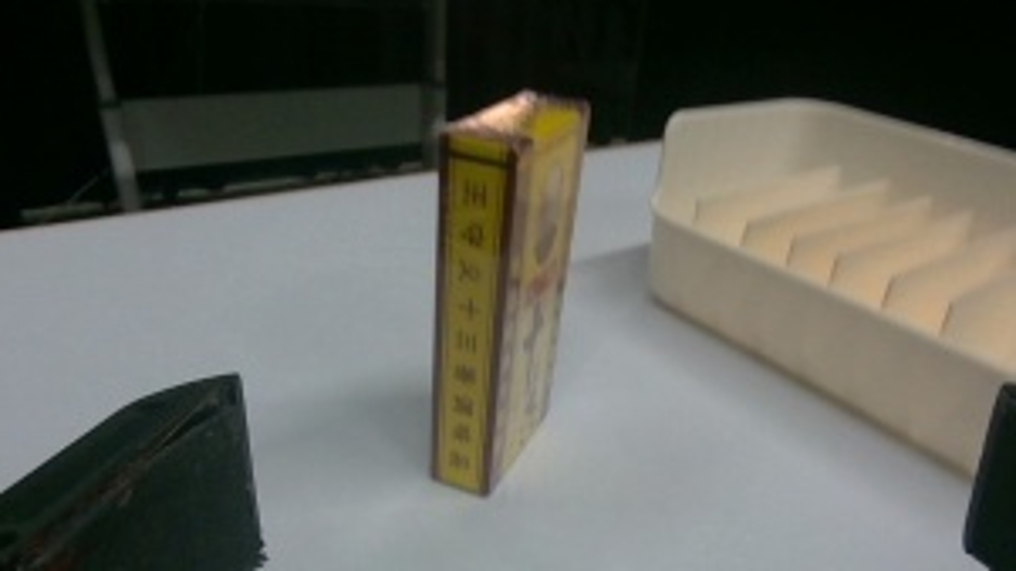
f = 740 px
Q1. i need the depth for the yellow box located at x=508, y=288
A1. 8.4in or so.

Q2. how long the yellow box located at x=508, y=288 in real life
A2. About 5.1in, I think.

